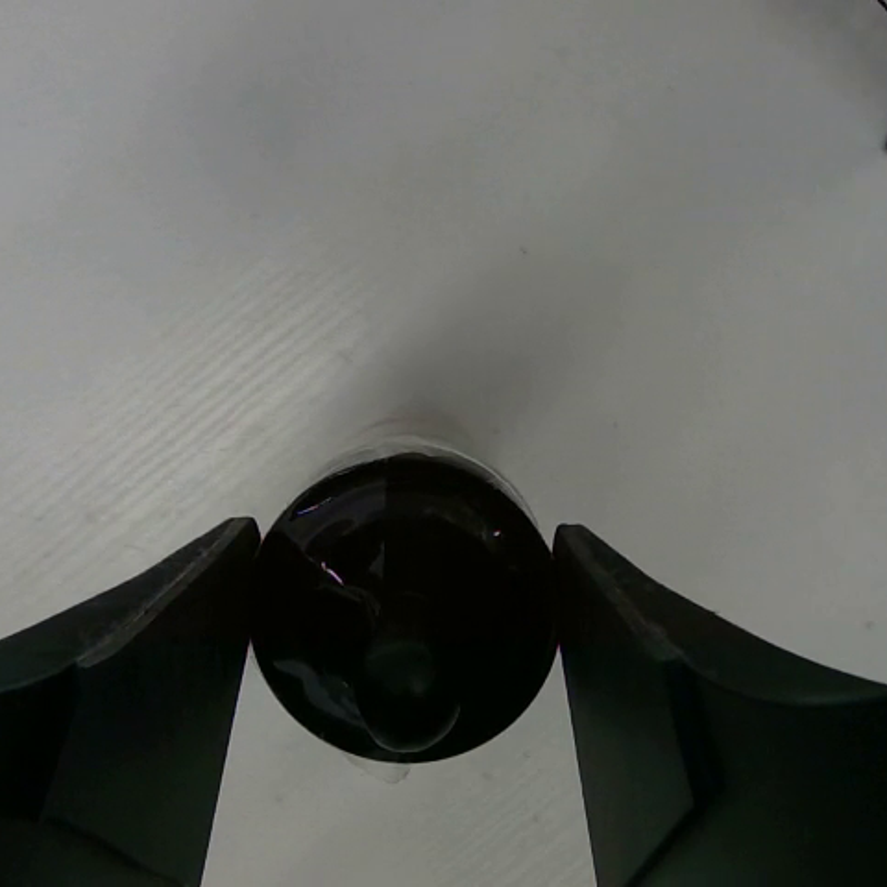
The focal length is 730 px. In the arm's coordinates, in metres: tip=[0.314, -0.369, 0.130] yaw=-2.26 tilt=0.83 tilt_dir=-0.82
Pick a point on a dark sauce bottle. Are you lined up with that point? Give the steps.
Dark sauce bottle: pixel (401, 608)
Going straight down, the gripper lands at: (405, 537)
Error right in the picture ≈ -0.004 m
Error up in the picture ≈ -0.008 m
Picture right, in the arm's axes = (cos(yaw), sin(yaw)) = (cos(-2.26), sin(-2.26)) = (-0.636, -0.772)
Picture up, in the arm's axes = (-sin(yaw), cos(yaw)) = (0.772, -0.636)
Move = error right × picture right + error up × picture up = -0.004 × (-0.636, -0.772) + (-0.008) × (0.772, -0.636) = (-0.004, 0.008) m
Goal = tip + move = (0.314, -0.369) + (-0.004, 0.008) = (0.310, -0.361) m
Distance to move = √((-0.004)² + 0.008²) = 0.009 m
Lined up (within 0.02 m)? 0.009 < 0.02, so yes
